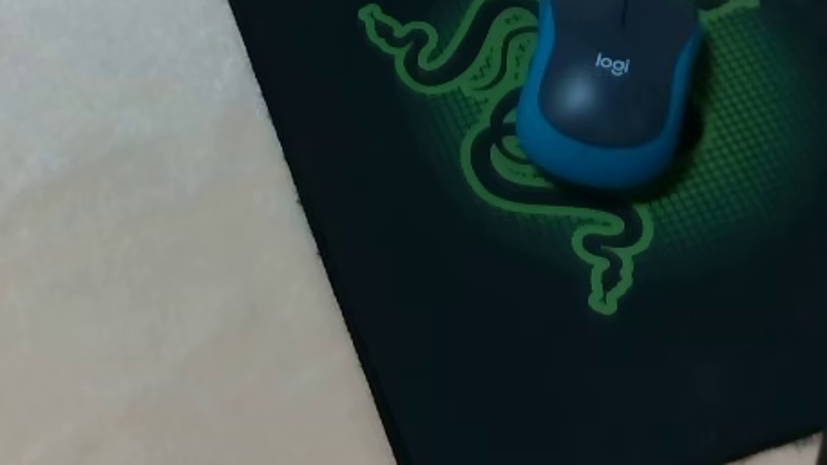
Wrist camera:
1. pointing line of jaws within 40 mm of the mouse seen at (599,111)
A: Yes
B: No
B
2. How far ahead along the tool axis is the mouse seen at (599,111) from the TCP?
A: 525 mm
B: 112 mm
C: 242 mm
C
